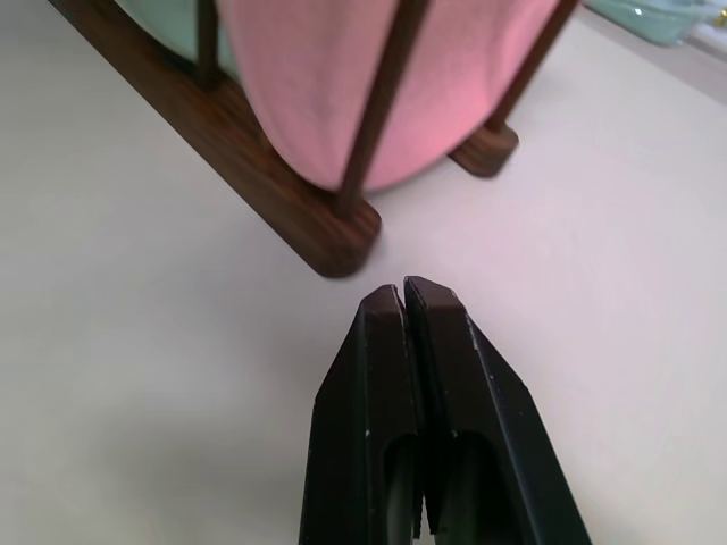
Query: dist pixel <297, 149> to pixel <460, 181>? [centimeters] Leave out the unit.
Result: 10
Query: Which is further into the scene, pixel <280, 86> or pixel <460, 181>?
Result: pixel <460, 181>
Query: What distance is pixel <297, 149> from the camera at? [centimeters] Leave out the unit.
Result: 13
